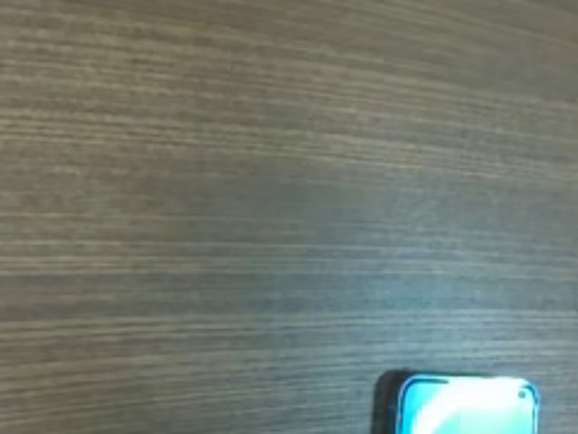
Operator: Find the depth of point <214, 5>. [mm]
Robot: 273 mm
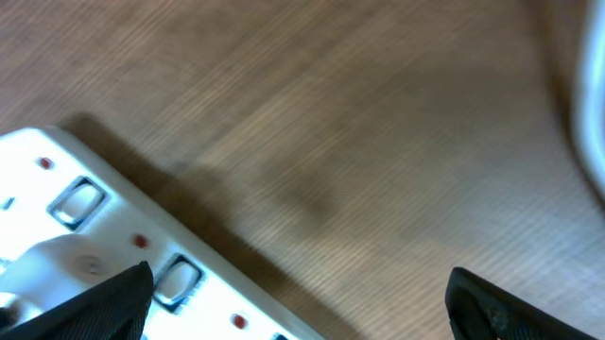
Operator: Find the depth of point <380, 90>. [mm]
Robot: 139 mm
